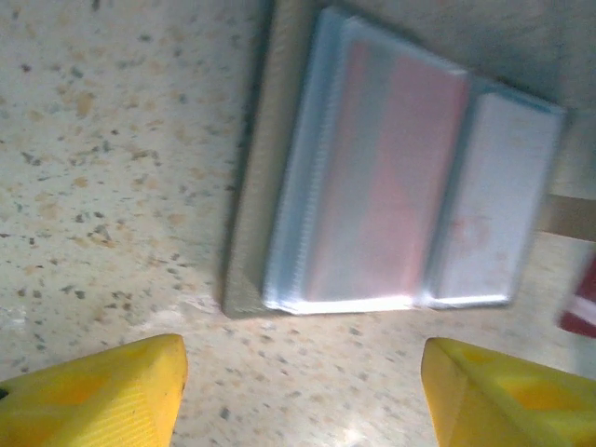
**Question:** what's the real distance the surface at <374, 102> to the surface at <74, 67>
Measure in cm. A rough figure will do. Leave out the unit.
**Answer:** 8

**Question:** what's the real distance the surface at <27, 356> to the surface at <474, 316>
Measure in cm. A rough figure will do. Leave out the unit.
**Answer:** 19

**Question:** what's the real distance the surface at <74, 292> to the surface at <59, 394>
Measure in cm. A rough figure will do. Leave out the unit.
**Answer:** 4

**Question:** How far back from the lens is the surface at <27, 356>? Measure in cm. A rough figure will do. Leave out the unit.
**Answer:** 10

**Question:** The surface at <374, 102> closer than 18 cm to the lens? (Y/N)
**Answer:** Y

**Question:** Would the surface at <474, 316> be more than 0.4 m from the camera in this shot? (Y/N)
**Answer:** N

